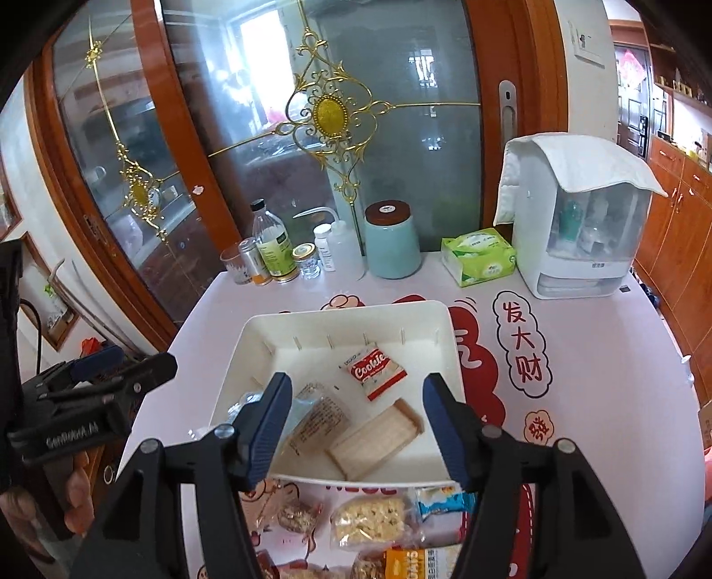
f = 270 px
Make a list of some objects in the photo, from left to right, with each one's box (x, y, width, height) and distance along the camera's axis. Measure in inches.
1. white plastic bin: [211, 301, 253, 186], 18.2 in
2. green labeled bottle: [250, 199, 49, 84], 21.6 in
3. clear plastic snack packet: [276, 497, 47, 41], 9.8 in
4. clear plastic snack packet: [286, 383, 65, 73], 12.9 in
5. small glass jar: [292, 243, 29, 36], 22.6 in
6. beige wrapped wafer bar: [327, 399, 96, 82], 12.8 in
7. clear plastic snack packet: [331, 495, 87, 55], 9.2 in
8. teal canister: [364, 200, 57, 79], 19.6 in
9. blue snack packet: [415, 487, 62, 34], 9.7 in
10. green tissue pack: [441, 228, 75, 59], 18.3 in

